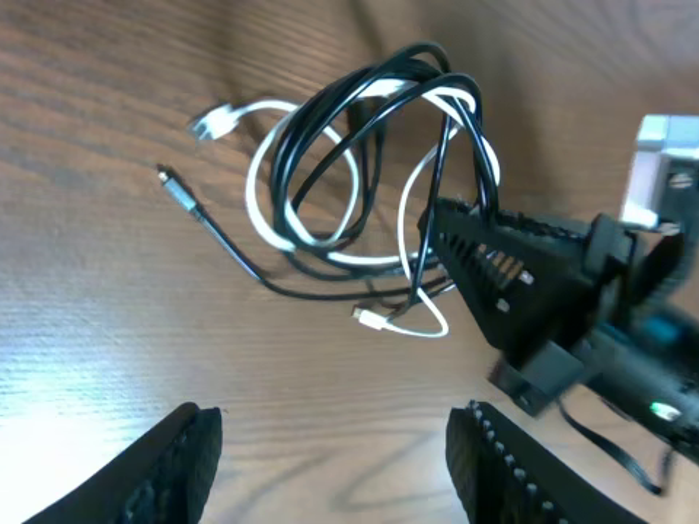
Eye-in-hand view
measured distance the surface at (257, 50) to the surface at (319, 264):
0.146 m
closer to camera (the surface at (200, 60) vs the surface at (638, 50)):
the surface at (200, 60)
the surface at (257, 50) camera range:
0.292 m
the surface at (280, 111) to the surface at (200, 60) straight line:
0.057 m
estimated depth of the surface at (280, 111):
0.307 m
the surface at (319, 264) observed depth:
0.340 m
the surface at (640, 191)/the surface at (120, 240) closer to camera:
the surface at (640, 191)
